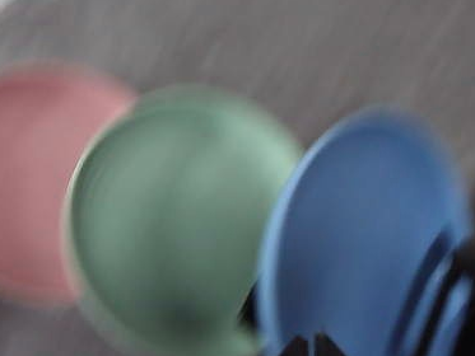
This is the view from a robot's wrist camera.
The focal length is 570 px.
The green plate at (175, 190) and the pink plate at (8, 143) differ in distance from the gripper's fingertips, and the farther object is the pink plate.
Considering only the image's vertical axis, the way the blue plate at (369, 218) lies from the pink plate at (8, 143) is down.
The correct sideways move for the gripper to avoid the blue plate at (369, 218) is to the left.
